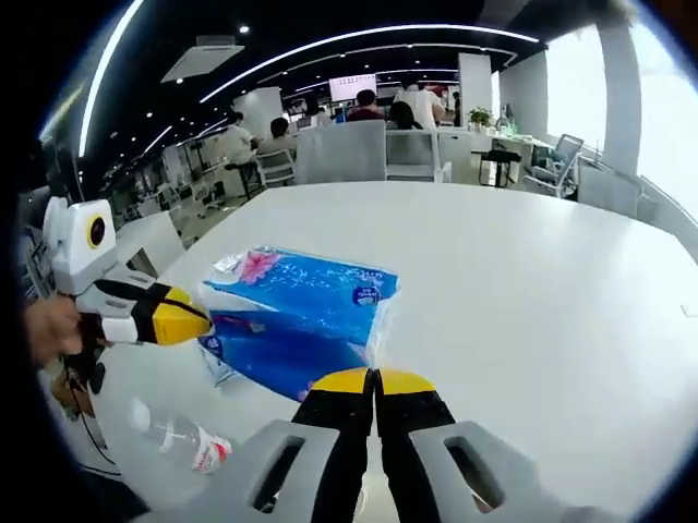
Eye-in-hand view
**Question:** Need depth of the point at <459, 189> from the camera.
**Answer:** 752mm

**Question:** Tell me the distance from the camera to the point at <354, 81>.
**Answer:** 2214mm

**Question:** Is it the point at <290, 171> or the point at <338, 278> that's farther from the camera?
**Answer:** the point at <290, 171>

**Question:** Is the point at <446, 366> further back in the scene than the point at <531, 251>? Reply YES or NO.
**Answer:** NO

